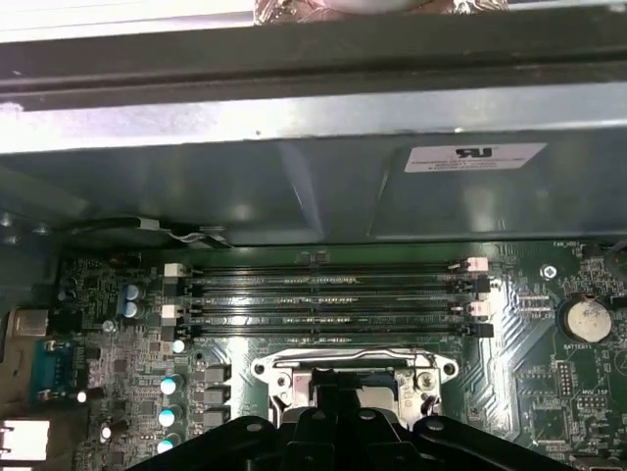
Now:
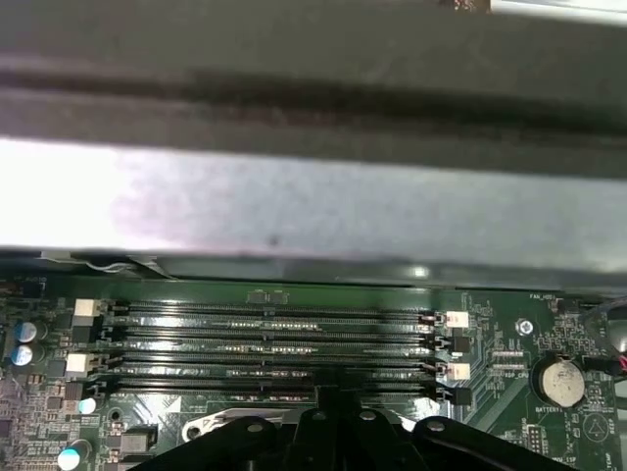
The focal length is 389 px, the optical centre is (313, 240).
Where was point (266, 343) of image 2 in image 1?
[314, 295]
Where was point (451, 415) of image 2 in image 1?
[478, 350]
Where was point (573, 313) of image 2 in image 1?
[599, 257]
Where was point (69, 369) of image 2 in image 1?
[163, 317]
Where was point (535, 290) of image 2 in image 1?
[558, 239]
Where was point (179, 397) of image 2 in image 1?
[246, 341]
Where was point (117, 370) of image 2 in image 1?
[198, 320]
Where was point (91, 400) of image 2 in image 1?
[181, 342]
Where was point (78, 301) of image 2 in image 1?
[166, 265]
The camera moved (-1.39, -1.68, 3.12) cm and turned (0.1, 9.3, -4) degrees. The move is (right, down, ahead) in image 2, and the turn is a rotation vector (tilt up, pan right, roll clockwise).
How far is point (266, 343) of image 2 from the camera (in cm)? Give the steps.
Same point in image 1: (314, 295)
Lens distortion: small
Without the rotation = (314, 295) rotated by (-0.1, -9.3, 4) degrees = (246, 294)
Parallax in y = 294 - 343 = -49 px
Pixels from centre = 294 - 240 = 54 px
Depth = (focal length * move down - pixels from centre * move ahead) / parallax = (389 * (-1.68) - 54 * 3.12) / (-49) = (-653.52 - 168.48) / (-49) = -822 / (-49) = 16.8 cm
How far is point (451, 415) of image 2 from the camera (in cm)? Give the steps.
Same point in image 1: (478, 350)
Lens distortion: small
Without the rotation = (478, 350) rotated by (-0.1, -9.3, 4) degrees = (400, 354)
Parallax in y = 354 - 415 = -61 px
Pixels from centre = 354 - 240 = 114 px
Depth = (focal length * move down - pixels from centre * move ahead) / parallax = (389 * (-1.68) - 114 * 3.12) / (-61) = (-653.52 - 355.68) / (-61) = -1009.2 / (-61) = 16.5 cm
